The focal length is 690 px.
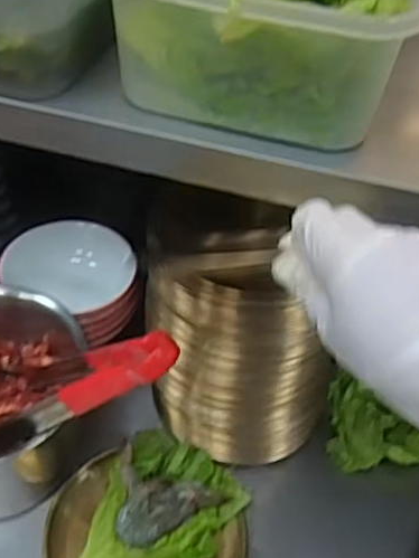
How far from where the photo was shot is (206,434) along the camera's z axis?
67.4 cm

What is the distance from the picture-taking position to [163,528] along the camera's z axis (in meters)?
0.601

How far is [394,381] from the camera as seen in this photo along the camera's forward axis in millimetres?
322

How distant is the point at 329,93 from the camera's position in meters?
0.440

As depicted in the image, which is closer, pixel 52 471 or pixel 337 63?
pixel 337 63

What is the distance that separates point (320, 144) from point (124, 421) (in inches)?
13.70

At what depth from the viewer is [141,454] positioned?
2.142 ft

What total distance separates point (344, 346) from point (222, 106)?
207mm

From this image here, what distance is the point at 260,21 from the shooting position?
0.411 meters

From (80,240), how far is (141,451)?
218 mm

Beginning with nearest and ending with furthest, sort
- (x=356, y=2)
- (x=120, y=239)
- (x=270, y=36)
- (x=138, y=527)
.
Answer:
(x=270, y=36)
(x=356, y=2)
(x=138, y=527)
(x=120, y=239)

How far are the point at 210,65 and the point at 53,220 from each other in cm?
30.7

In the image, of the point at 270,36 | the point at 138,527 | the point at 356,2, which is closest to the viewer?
the point at 270,36

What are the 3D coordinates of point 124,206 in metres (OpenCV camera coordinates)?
(-0.083, -0.072, 0.671)

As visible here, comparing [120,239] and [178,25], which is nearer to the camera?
[178,25]

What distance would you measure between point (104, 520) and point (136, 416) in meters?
0.109

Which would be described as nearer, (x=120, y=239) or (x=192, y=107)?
(x=192, y=107)

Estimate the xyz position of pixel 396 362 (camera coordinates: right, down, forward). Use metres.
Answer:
(0.085, 0.038, 0.319)

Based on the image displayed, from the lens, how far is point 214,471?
0.634 meters

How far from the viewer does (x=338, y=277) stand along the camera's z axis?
0.333m

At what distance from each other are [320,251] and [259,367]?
0.905 feet

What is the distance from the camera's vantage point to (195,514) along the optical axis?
0.611 m

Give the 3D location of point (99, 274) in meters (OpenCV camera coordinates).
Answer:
(-0.114, -0.005, 0.706)
